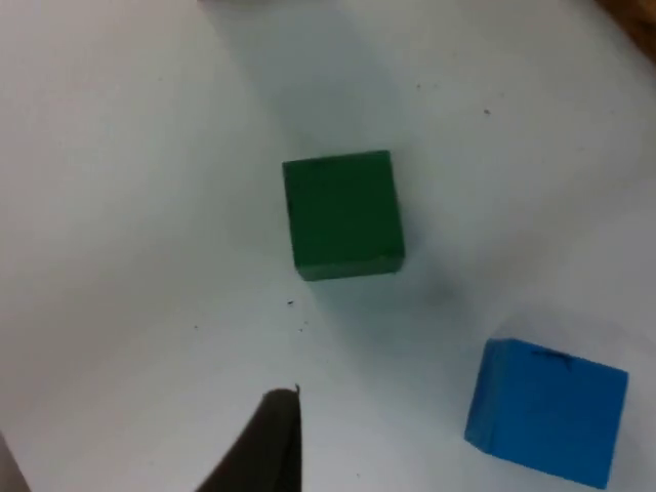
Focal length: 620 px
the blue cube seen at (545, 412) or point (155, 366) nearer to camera The blue cube seen at (545, 412) is in front.
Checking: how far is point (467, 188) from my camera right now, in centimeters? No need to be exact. It's roughly 32cm from the lens.
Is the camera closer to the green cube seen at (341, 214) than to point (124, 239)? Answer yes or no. Yes
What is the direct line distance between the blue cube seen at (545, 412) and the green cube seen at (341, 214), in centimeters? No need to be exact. approx 12cm
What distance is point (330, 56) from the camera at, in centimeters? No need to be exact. It's about 34cm away.
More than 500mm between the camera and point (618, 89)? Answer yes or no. No
